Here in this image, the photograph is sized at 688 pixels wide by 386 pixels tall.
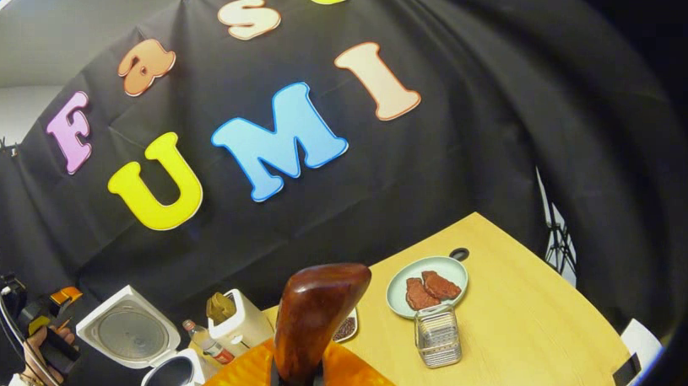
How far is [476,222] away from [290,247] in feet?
1.99

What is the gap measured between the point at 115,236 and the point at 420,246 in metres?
1.05

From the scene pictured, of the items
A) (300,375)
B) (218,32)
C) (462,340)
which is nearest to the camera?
(300,375)

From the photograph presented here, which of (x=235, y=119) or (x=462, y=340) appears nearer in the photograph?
(x=462, y=340)

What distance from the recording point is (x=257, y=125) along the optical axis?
2.615 ft

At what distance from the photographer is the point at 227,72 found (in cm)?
74.9

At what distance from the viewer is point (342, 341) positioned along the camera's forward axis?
0.56 m

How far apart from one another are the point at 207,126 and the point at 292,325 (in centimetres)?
84.9

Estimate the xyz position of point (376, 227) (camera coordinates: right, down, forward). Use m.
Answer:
(0.111, 0.131, 0.901)

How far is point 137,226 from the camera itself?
72.4 centimetres

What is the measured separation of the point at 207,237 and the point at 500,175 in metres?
1.03

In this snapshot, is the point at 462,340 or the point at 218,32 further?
the point at 218,32

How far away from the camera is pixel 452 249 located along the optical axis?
69.8cm

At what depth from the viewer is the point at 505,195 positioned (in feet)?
2.76

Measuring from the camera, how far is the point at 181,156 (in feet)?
2.45

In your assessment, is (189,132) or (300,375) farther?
(189,132)

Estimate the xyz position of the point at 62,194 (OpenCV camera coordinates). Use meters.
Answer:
(-1.064, -0.047, 0.613)

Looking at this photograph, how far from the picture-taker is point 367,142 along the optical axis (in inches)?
34.03

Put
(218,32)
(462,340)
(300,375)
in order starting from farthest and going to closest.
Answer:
(218,32)
(462,340)
(300,375)

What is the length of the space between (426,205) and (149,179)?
3.083 ft

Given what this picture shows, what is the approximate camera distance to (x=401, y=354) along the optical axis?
454mm

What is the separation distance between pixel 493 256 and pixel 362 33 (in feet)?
2.89

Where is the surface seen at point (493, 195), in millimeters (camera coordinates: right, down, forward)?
(535, -9, 861)
